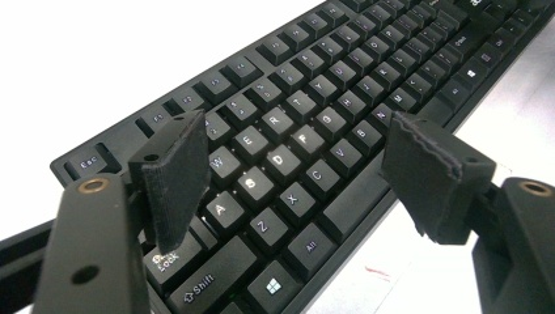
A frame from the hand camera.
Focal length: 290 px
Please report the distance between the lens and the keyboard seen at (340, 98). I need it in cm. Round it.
17 centimetres

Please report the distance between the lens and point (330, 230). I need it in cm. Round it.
13 centimetres

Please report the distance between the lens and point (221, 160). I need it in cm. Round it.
14 centimetres

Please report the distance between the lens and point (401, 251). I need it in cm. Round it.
15 centimetres

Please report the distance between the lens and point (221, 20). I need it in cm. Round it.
22 centimetres

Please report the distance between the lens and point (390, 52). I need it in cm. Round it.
19 centimetres

